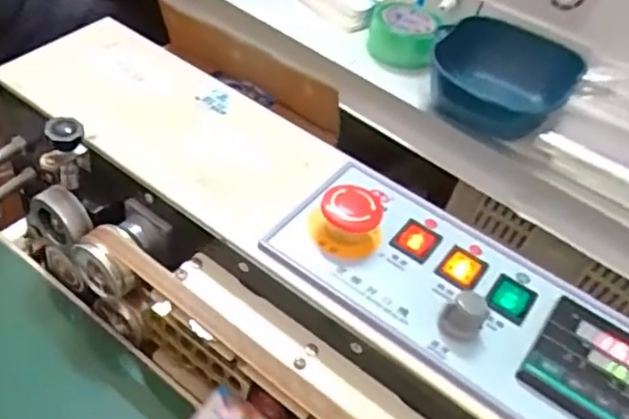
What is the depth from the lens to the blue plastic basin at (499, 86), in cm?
88.6
